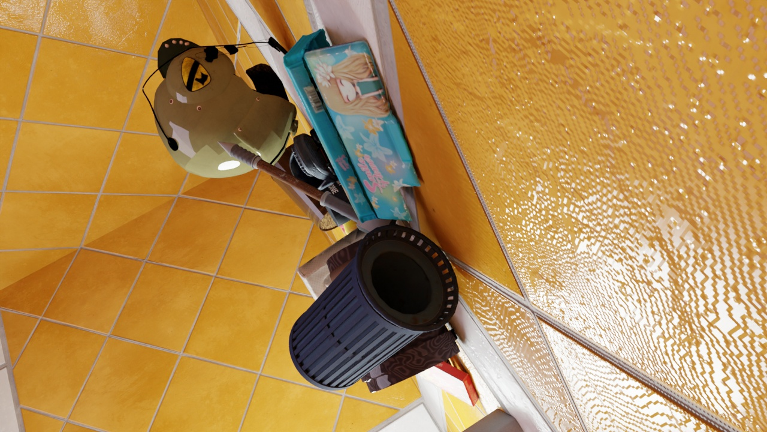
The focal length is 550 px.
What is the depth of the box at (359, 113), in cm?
64.3
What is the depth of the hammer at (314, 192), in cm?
83.4
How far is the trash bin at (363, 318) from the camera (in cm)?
73.5
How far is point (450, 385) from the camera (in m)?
1.07
